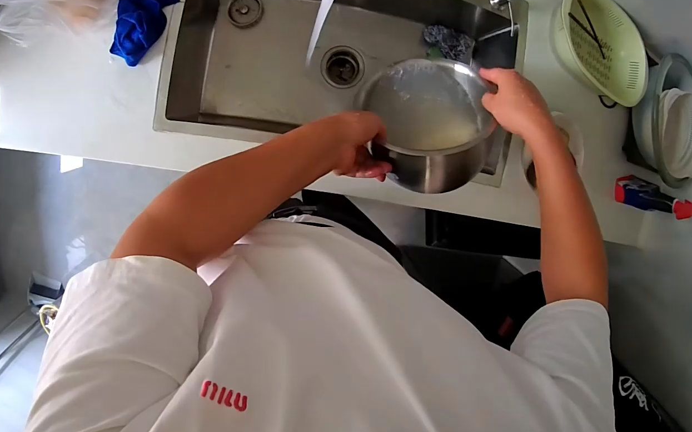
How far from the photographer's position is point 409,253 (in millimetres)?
1548

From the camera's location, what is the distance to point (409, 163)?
527mm

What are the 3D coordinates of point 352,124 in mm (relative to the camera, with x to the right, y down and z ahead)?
(9, -114, 418)

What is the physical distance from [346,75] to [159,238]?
2.368 feet

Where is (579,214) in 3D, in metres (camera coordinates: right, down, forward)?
(0.277, 0.000, 0.334)

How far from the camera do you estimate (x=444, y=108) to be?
566 mm

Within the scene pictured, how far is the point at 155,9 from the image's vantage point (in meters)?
0.490

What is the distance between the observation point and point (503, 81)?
416 mm

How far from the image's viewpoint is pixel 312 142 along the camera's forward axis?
391mm

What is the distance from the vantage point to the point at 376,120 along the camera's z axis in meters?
0.453

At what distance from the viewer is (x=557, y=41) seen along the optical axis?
1.895 feet

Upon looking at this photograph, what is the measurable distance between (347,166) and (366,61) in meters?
0.483

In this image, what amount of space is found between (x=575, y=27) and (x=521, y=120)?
51.9 cm

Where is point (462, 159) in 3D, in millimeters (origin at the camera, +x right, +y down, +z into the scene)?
(184, -86, 509)

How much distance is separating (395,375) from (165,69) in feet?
2.108

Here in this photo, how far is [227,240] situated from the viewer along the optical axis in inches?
14.08

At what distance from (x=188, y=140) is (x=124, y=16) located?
11.95 inches
